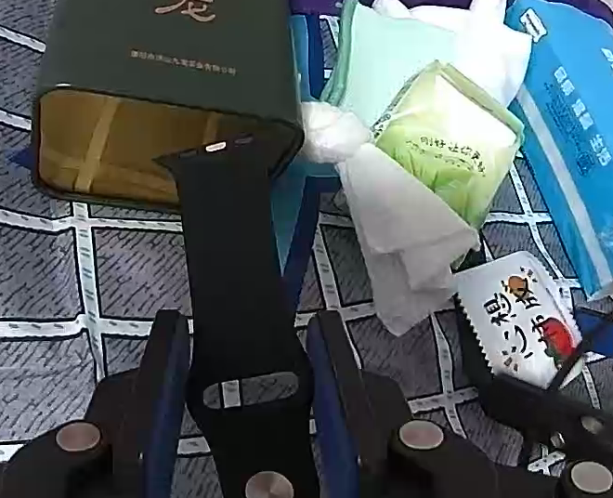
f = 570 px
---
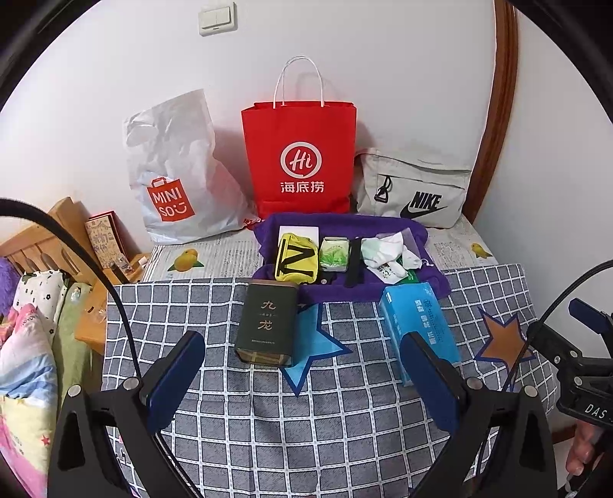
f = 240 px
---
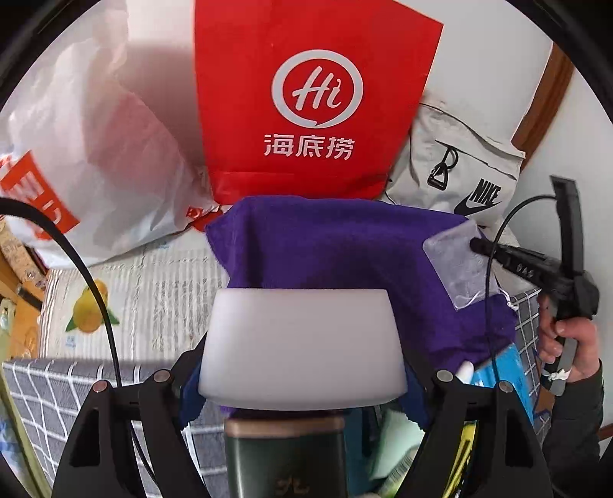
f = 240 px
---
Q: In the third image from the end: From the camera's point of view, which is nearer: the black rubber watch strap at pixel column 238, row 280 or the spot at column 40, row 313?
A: The black rubber watch strap at pixel column 238, row 280 is the nearer one.
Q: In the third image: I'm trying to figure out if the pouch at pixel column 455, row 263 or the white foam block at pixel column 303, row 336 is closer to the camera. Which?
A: That's the white foam block.
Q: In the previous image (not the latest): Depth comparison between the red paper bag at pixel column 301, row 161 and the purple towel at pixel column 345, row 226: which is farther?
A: That's the purple towel.
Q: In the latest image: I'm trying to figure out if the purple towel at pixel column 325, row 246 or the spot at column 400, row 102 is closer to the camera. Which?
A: The spot at column 400, row 102.
